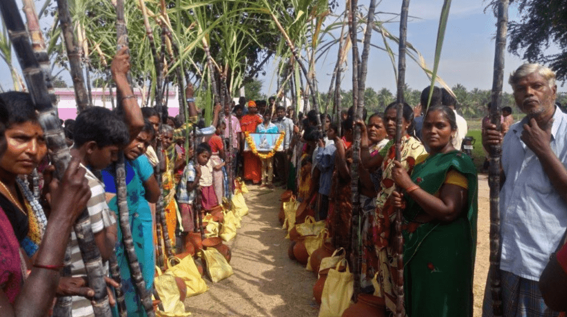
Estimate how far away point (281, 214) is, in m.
6.768
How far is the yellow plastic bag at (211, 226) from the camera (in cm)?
557.8
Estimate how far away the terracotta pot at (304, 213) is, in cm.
575.8
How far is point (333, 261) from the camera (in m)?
3.598
